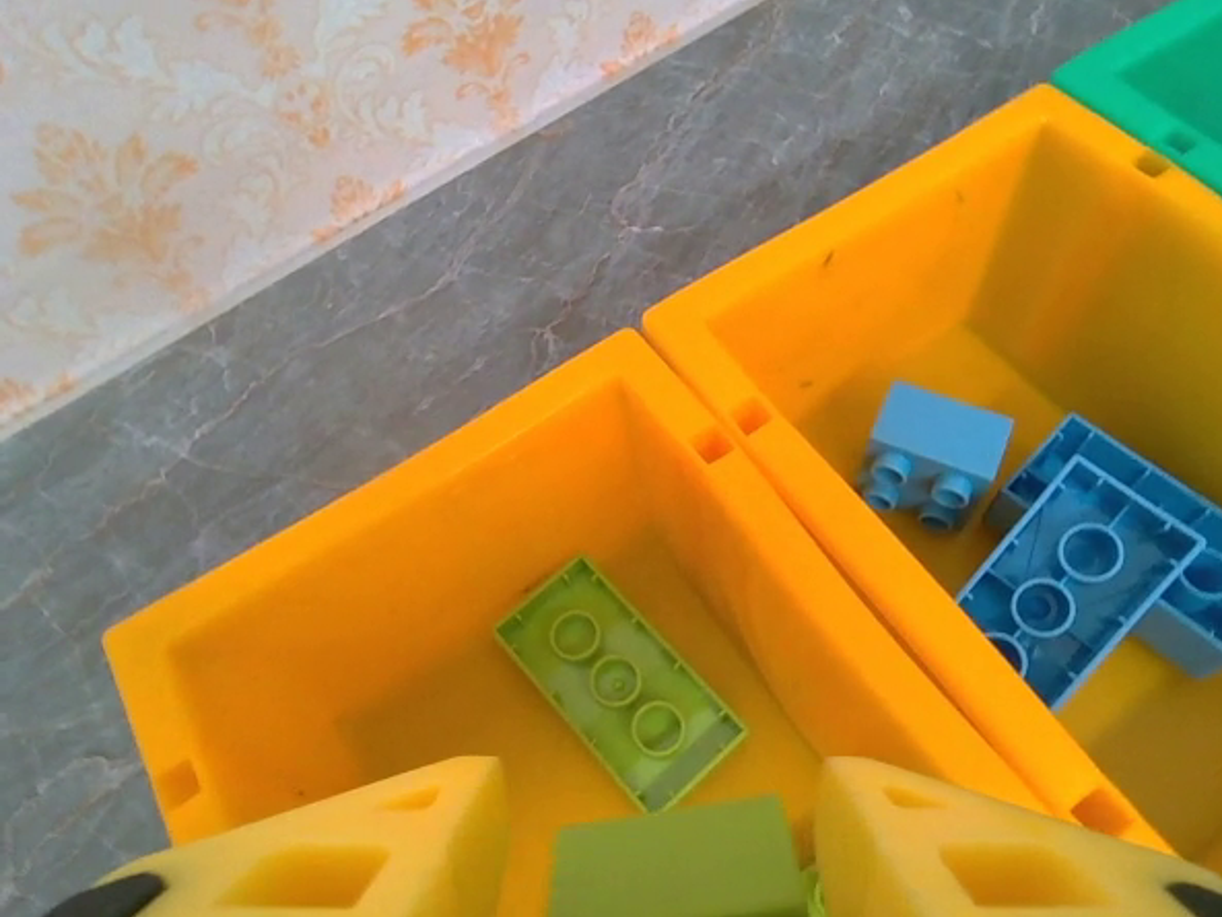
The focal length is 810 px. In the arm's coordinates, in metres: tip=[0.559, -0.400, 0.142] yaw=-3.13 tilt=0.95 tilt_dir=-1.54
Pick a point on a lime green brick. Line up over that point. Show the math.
Lime green brick: at (672, 905)
Where the gripper would land: (662, 802)
Offset right in the picture ~ 0.002 m
Offset up in the picture ~ -0.011 m
Picture right, in the arm's axes = (cos(yaw), sin(yaw)) = (cos(-3.13), sin(-3.13)) = (-1.000, -0.012)
Picture up, in the arm's axes = (-sin(yaw), cos(yaw)) = (0.012, -1.000)
Move = offset right * picture right + offset up * picture up = 0.002 * (-1.000, -0.012) + (-0.011) * (0.012, -1.000) = (-0.002, 0.011) m
Target = tip + move = (0.559, -0.400) + (-0.002, 0.011) = (0.557, -0.389) m
Distance to move = sqrt((-0.002)**2 + 0.011**2) = 0.011 m
Lined up already (within 0.02 m)? 0.011 < 0.02, so yes
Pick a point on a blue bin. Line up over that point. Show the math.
Blue bin: at (971, 266)
Where the gripper would land: (662, 802)
Offset right in the picture ~ 0.085 m
Offset up in the picture ~ 0.149 m
Picture right, in the arm's axes = (cos(yaw), sin(yaw)) = (cos(-3.13), sin(-3.13)) = (-1.000, -0.012)
Picture up, in the arm's axes = (-sin(yaw), cos(yaw)) = (0.012, -1.000)
Move = offset right * picture right + offset up * picture up = 0.085 * (-1.000, -0.012) + 0.149 * (0.012, -1.000) = (-0.083, -0.150) m
Target = tip + move = (0.559, -0.400) + (-0.083, -0.150) = (0.476, -0.550) m
Distance to move = sqrt((-0.083)**2 + (-0.150)**2) = 0.171 m
Lined up already (within 0.02 m)? 0.171 >= 0.02, so no
